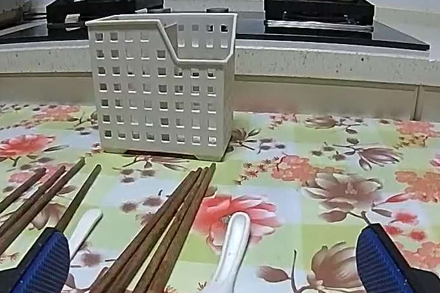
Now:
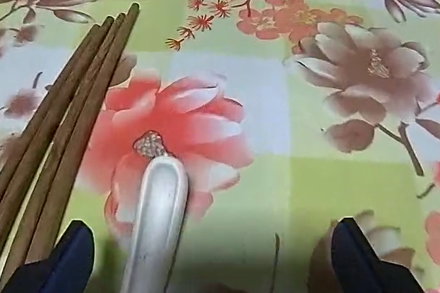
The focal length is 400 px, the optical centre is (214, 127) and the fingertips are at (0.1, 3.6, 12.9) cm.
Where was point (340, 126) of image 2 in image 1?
[327, 213]
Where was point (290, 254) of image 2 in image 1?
[302, 257]
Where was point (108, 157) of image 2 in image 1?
[206, 223]
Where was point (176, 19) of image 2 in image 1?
[237, 172]
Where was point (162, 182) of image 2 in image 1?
[238, 223]
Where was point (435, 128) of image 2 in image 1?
[383, 212]
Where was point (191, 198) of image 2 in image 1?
[251, 237]
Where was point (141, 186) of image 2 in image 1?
[227, 229]
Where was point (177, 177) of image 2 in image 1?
[245, 222]
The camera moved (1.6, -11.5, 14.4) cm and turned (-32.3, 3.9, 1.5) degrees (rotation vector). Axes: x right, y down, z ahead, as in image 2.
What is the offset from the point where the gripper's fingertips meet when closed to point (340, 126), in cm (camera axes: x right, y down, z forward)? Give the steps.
Same point in image 1: (327, 213)
Lens distortion: small
With the camera's turn undone = (327, 213) rotated by (32.3, -3.9, -1.5) degrees = (301, -22)
Disparity in y = -22 - 126 = -148 px
Pixels from centre = -22 - 127 = -149 px
Depth = (focal length × move down - pixels from centre × move ahead) / disparity = (400 × (-11.5) - (-149) × 14.4) / (-148) = (-4600 - (-2145.6)) / (-148) = -2454.4 / (-148) = 16.6 cm
Right of the camera ≈ 5.4 cm
Down from the camera ≈ -0.1 cm
Offset = (right, down, depth) - fingertips = (5.4, -0.1, 16.6) - (0.1, 3.6, 12.9) = (5.3, -3.7, 3.7) cm
Between the fingers? no
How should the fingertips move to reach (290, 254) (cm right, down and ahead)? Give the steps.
Same point in image 1: (302, 257)
Lens distortion: small
With the camera's turn undone = (302, 257) rotated by (32.3, -3.9, -1.5) degrees = (272, 23)
Disparity in y = 23 - 254 = -231 px
Pixels from centre = 23 - 127 = -104 px
Depth = (focal length × move down - pixels from centre × move ahead) / disparity = (400 × (-11.5) - (-104) × 14.4) / (-231) = (-4600 - (-1497.6)) / (-231) = -3102.4 / (-231) = 13.4 cm
Right of the camera ≈ 2.7 cm
Down from the camera ≈ 4.5 cm
Offset = (right, down, depth) - fingertips = (2.7, 4.5, 13.4) - (0.1, 3.6, 12.9) = (2.6, 0.9, 0.5) cm
Between the fingers? maybe
